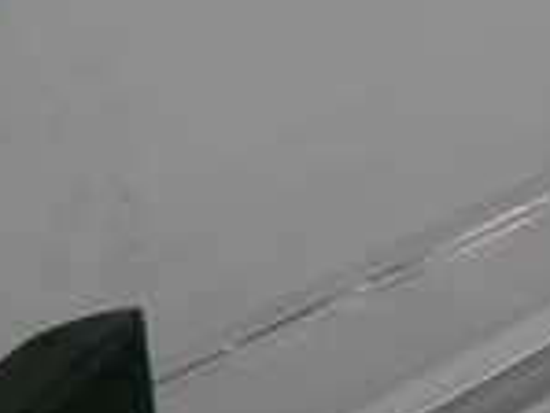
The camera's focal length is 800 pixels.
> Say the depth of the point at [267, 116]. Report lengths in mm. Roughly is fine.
About 318 millimetres
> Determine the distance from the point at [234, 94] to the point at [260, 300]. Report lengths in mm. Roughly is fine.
About 98 millimetres
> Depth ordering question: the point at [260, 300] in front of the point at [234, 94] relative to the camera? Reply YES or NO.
YES
